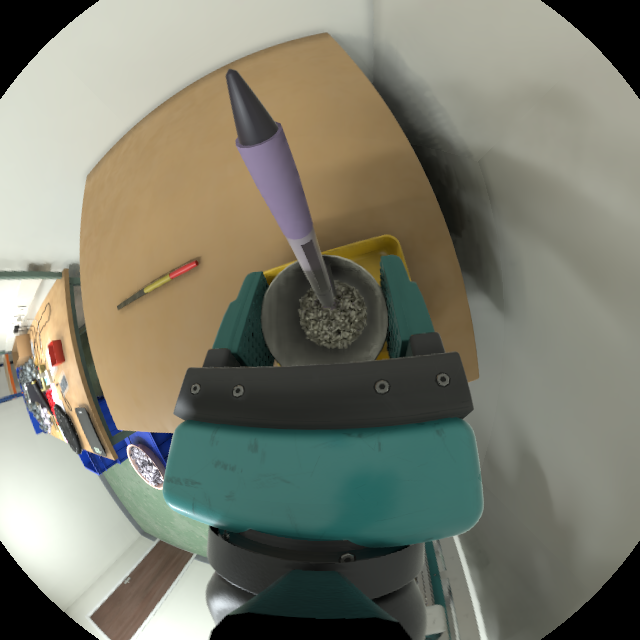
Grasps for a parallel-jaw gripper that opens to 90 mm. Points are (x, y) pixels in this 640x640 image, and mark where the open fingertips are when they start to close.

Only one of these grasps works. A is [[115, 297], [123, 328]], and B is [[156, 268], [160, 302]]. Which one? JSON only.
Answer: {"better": "B", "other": "slips"}

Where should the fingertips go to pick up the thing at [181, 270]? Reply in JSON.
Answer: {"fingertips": [[149, 278], [153, 299]]}

